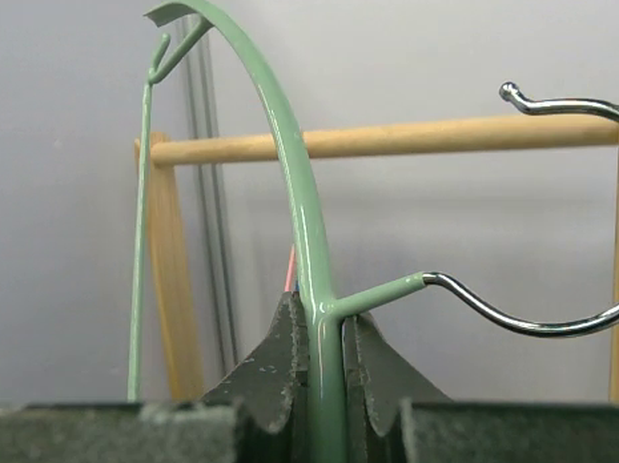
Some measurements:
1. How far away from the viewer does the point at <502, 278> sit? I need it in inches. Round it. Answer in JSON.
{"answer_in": 23}
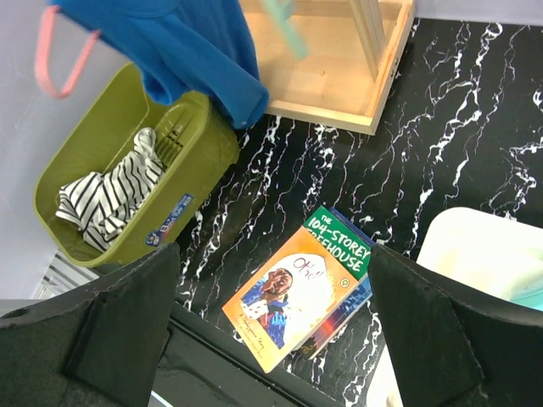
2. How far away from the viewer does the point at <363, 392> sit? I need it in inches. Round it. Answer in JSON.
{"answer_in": 20}
